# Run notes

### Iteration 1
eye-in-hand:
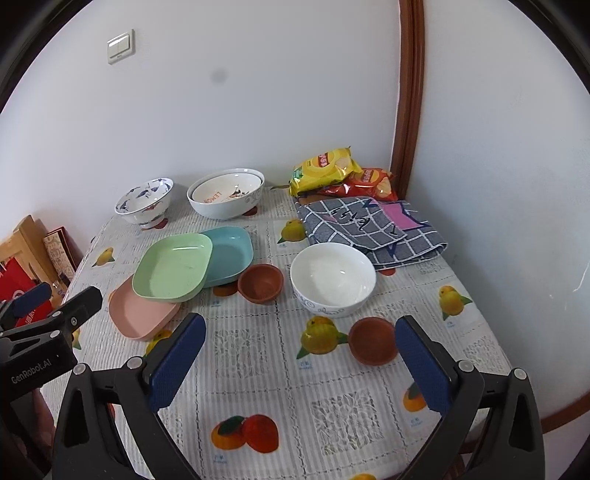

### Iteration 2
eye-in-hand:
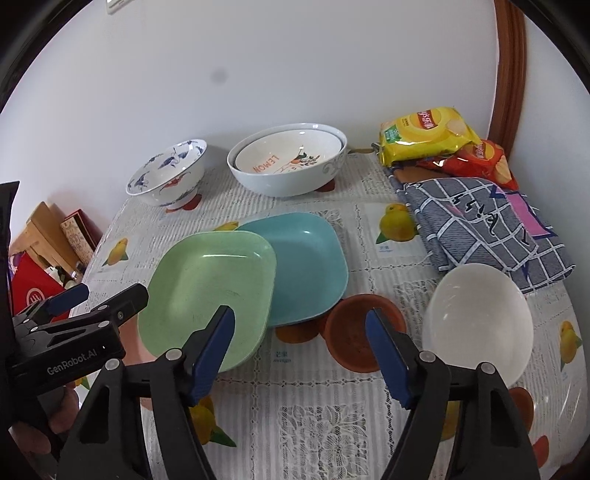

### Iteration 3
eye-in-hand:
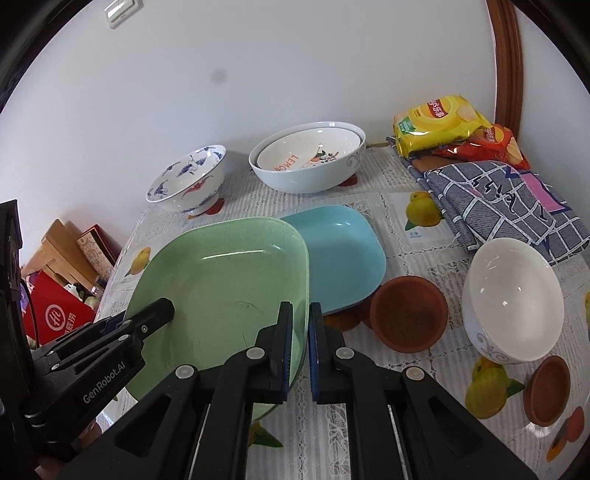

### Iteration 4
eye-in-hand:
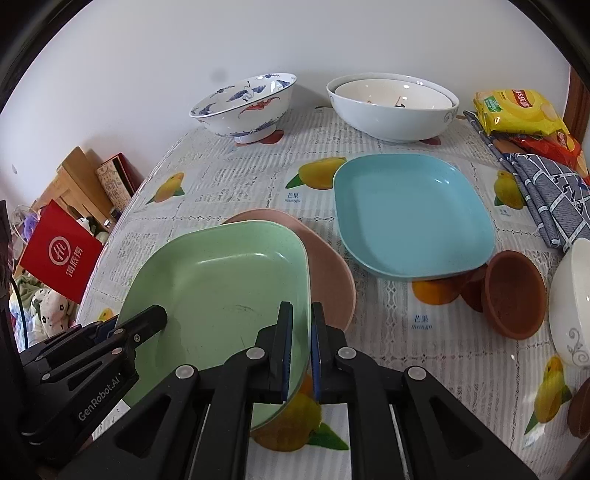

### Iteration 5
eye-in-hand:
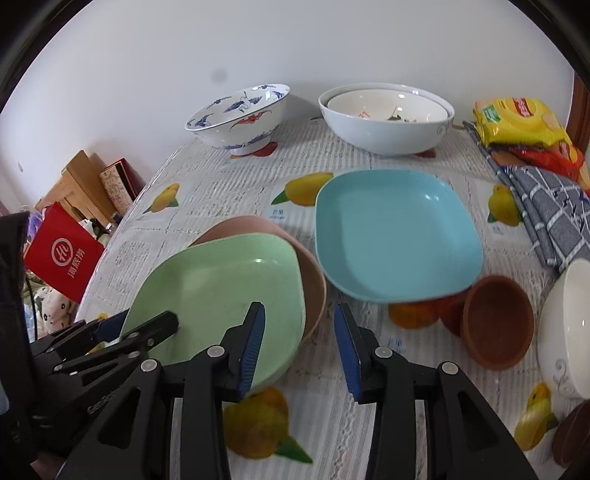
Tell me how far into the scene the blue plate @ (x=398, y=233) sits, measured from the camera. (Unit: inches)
About 7.9 inches.
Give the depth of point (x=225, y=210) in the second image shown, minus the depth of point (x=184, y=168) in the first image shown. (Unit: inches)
-8.3 inches.
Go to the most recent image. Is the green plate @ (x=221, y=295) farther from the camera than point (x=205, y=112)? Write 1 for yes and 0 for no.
0
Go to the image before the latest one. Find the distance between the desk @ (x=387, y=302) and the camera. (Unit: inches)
About 6.4 inches.
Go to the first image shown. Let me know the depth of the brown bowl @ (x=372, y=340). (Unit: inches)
About 11.1 inches.
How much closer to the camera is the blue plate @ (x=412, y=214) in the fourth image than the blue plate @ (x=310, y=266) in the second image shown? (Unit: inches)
2.6 inches.
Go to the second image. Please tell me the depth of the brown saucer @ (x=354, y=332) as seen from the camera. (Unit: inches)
About 8.0 inches.
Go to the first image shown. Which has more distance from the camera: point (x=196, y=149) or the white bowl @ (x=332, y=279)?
Point (x=196, y=149).
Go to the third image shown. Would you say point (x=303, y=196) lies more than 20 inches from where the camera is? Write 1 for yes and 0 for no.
0
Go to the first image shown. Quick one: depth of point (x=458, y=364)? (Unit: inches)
About 2.6 inches.
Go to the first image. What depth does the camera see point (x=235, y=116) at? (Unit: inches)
About 20.3 inches.
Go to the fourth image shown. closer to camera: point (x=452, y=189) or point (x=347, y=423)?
Point (x=347, y=423).
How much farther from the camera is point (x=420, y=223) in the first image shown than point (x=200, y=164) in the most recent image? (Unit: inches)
3.2 inches.
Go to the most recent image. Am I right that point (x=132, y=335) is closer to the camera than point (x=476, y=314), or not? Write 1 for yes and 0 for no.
1
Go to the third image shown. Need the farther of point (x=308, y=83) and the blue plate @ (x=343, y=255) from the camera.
Point (x=308, y=83).
